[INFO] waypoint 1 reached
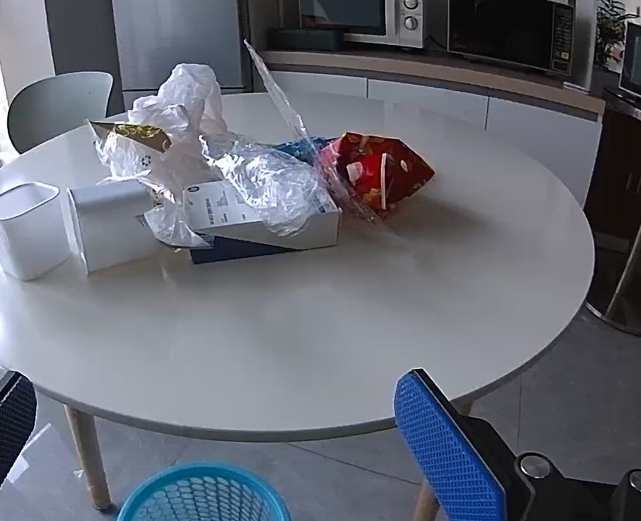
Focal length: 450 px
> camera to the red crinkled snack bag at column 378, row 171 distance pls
36.7 cm from the camera.
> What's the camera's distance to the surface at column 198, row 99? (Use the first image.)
Somewhere near 41.4 cm.
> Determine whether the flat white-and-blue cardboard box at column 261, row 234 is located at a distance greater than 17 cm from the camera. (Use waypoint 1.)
yes
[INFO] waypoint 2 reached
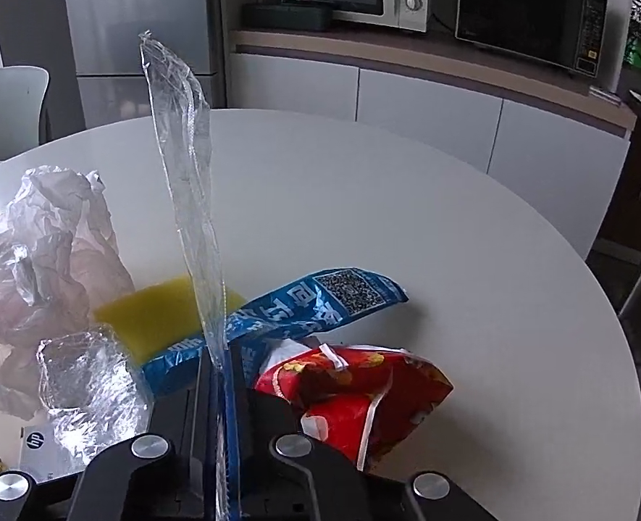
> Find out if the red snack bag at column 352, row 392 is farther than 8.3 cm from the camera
yes
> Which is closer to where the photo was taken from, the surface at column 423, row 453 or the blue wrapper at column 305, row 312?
I'd say the surface at column 423, row 453.
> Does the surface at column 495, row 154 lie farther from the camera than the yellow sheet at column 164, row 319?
yes
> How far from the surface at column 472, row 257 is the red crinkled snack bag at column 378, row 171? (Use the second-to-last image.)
That's roughly 10.5 cm.
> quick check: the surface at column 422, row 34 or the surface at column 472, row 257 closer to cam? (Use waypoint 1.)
The surface at column 472, row 257 sits closer.
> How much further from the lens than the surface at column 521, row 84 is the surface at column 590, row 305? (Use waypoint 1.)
Just about 27.5 cm.
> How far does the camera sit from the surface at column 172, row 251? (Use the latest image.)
Depth: 36.8 cm.
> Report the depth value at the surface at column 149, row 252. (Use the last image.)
Its depth is about 36.5 cm.
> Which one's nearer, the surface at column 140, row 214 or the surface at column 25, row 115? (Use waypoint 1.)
The nearer one is the surface at column 140, row 214.
